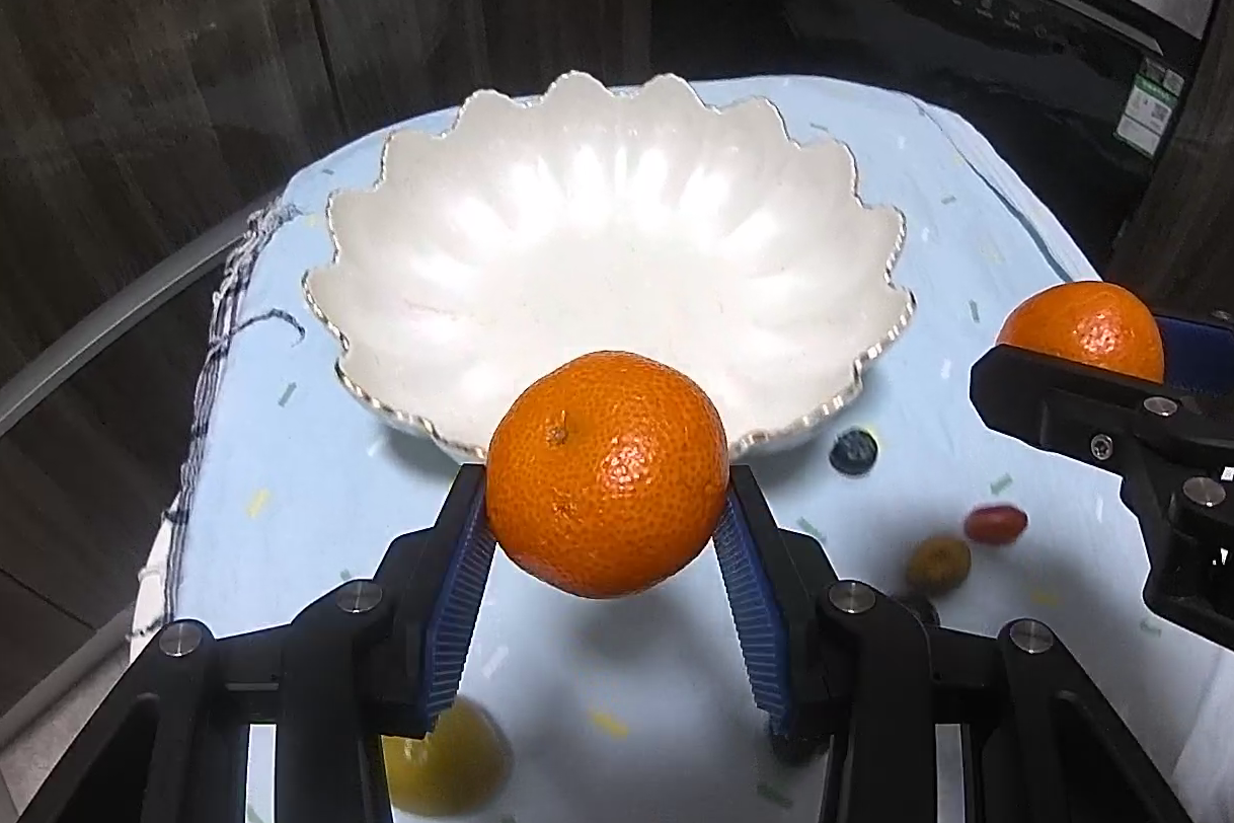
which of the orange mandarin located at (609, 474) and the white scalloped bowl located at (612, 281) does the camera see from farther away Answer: the white scalloped bowl
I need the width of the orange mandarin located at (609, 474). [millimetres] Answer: 43 millimetres
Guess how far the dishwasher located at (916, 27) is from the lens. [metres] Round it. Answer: 0.50 metres
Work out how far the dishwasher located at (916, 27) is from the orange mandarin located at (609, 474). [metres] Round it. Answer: 0.59 metres
